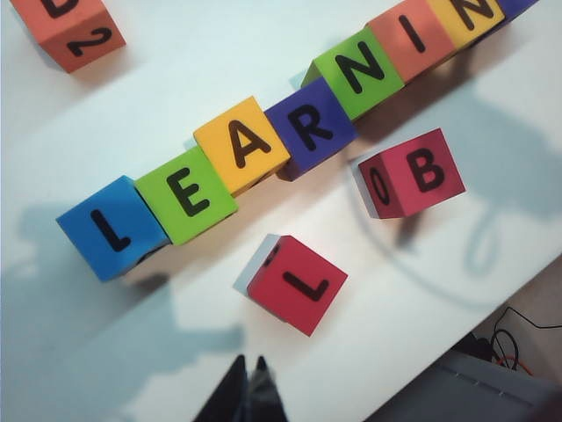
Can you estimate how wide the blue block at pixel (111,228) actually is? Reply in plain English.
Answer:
It measures about 2.0 inches.
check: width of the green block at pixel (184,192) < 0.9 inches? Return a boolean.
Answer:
false
